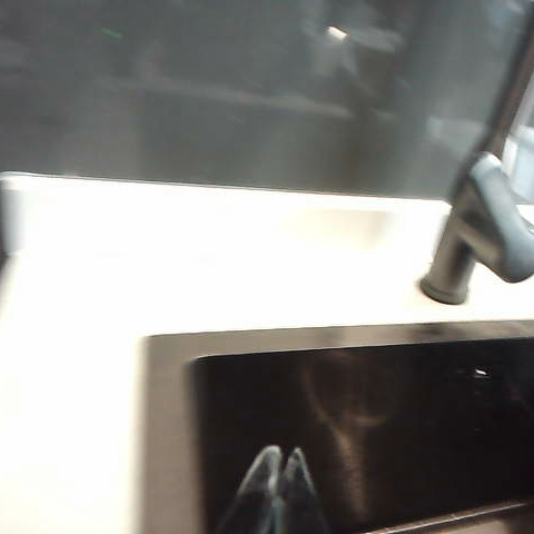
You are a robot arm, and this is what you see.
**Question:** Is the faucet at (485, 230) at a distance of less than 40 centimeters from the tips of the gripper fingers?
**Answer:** Yes.

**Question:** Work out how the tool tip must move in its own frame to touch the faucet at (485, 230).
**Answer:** Right: 11.3 centimeters, down: 6.9 centimeters, forward: 25.8 centimeters.

